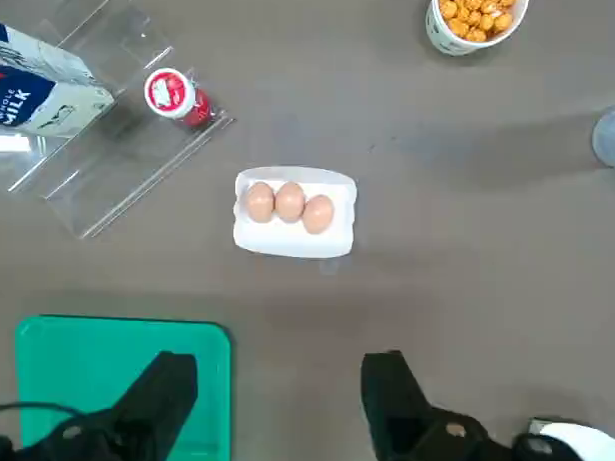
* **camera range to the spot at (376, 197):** 57 centimetres
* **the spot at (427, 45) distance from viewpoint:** 54 centimetres
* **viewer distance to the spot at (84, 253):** 59 centimetres
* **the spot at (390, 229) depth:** 58 centimetres
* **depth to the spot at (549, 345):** 60 centimetres
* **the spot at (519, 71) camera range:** 55 centimetres
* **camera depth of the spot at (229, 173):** 57 centimetres
